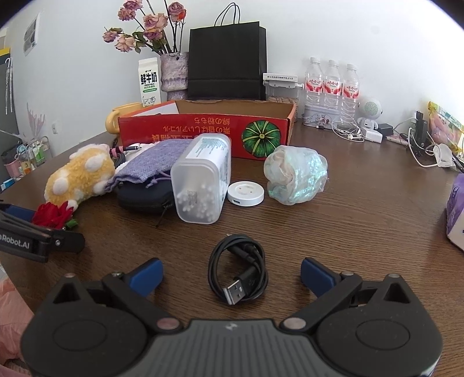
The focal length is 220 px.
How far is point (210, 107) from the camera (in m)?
0.516
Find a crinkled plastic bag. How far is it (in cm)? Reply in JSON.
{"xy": [295, 172], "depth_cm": 19.3}
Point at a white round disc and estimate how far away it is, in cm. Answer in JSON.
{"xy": [244, 192], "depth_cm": 23.1}
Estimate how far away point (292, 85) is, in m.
0.524
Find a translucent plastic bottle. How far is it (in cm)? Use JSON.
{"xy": [315, 77], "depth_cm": 55.8}
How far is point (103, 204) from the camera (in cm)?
23.0
